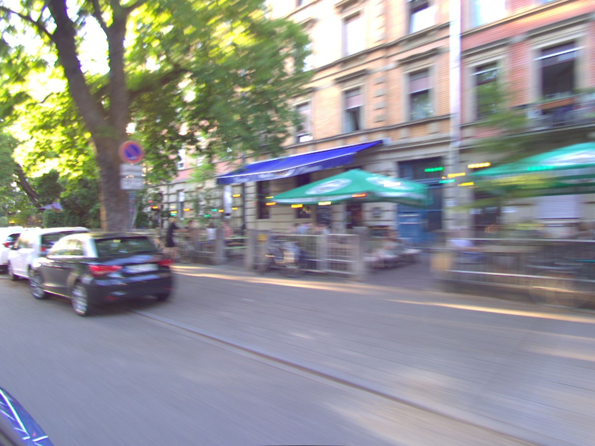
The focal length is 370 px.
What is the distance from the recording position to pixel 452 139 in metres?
13.9

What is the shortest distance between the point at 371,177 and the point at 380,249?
6.98ft

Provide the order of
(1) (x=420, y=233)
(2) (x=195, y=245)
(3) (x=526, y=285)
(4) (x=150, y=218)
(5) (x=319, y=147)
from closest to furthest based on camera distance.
(3) (x=526, y=285) < (2) (x=195, y=245) < (1) (x=420, y=233) < (5) (x=319, y=147) < (4) (x=150, y=218)

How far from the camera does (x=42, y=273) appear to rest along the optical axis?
771cm

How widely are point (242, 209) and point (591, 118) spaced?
1684 cm

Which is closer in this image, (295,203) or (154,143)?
(295,203)

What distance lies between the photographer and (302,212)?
65.9 ft

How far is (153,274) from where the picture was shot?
22.7ft

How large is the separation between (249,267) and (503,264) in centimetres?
675

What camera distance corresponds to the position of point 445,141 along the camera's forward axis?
14.1 meters

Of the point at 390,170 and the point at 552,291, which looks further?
the point at 390,170

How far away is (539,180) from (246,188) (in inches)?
702

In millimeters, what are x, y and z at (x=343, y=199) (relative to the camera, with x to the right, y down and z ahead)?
(1172, -595, 9467)

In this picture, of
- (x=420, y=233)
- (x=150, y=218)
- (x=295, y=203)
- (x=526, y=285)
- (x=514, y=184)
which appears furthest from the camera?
(x=150, y=218)

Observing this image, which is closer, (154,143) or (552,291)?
(552,291)

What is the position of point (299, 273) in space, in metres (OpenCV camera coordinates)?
(0.07, 1.27, 9.56)

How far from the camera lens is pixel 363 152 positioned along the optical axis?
16.4m

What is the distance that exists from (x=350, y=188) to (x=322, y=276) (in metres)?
2.39

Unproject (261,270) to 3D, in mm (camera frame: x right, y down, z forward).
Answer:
(-1056, 1357, 10843)

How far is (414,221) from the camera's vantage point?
15.4 metres

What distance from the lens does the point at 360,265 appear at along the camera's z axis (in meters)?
8.59

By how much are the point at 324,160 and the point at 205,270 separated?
20.9 feet

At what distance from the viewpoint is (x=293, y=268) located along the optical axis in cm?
1025
